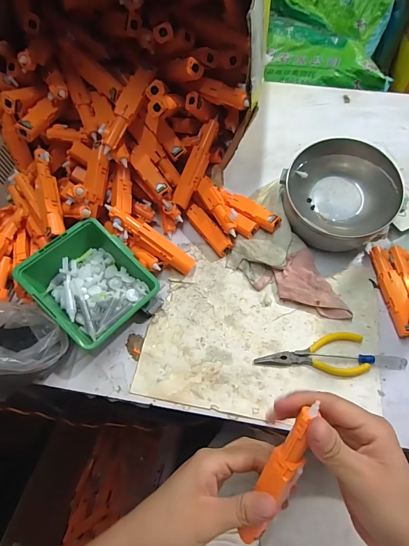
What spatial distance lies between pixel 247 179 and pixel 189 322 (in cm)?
24.6

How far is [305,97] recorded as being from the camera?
1.923 ft

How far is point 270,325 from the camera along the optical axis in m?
0.394

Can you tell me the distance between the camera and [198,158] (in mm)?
429

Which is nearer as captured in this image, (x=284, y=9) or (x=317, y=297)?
(x=317, y=297)

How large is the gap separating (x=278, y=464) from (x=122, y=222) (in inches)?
11.92

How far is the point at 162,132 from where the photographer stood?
42.6 centimetres

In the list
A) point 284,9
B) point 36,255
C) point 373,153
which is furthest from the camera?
point 284,9

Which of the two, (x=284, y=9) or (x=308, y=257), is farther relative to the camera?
(x=284, y=9)

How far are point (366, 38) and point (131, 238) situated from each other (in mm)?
789

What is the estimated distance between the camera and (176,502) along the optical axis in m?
0.239

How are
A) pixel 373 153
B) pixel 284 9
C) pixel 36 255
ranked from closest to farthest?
pixel 36 255 < pixel 373 153 < pixel 284 9

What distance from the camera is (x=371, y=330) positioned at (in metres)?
0.384

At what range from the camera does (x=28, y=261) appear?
0.367 m

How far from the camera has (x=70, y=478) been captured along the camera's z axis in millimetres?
830

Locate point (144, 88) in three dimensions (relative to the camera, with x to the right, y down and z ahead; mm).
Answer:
(-71, -221, 394)

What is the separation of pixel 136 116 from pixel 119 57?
0.086 meters

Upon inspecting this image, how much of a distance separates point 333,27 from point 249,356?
86.2cm

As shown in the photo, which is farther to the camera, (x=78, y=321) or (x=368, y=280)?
(x=368, y=280)

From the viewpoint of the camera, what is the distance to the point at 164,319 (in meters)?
0.400

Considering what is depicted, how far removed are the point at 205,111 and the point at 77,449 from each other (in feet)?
2.780

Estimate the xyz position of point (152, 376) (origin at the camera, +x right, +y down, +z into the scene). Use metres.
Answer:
(-0.058, 0.118, 0.367)

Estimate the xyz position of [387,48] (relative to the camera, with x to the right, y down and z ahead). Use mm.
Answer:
(515, -629, 893)
